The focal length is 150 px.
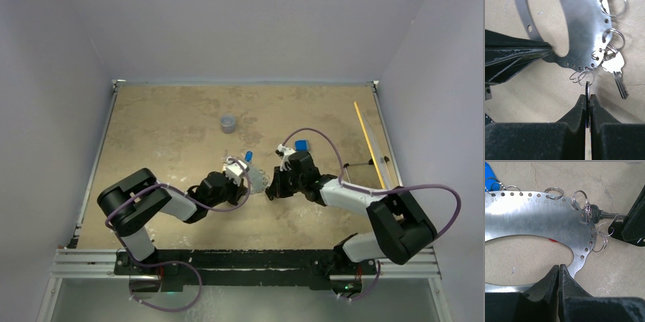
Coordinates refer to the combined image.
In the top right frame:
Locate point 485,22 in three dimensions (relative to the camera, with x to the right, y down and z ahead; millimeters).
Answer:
(-127, -93, 261)

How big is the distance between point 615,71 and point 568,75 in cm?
6.1

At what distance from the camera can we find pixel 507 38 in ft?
0.516

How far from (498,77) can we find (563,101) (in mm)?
84

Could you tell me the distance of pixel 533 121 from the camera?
0.245 metres

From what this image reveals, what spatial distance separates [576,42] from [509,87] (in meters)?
0.153

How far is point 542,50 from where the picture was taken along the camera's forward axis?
0.172 meters

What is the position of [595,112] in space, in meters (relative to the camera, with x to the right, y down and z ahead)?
(0.020, 0.021, 0.094)

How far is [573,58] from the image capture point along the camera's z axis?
172mm

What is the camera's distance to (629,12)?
125 mm

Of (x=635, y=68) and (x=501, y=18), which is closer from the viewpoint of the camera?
(x=635, y=68)

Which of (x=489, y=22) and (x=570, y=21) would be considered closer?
(x=570, y=21)

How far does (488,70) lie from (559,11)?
0.338 feet

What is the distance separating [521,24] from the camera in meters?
0.213

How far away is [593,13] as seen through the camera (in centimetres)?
14.6

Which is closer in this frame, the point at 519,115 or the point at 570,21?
the point at 570,21

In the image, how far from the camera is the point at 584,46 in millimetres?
160
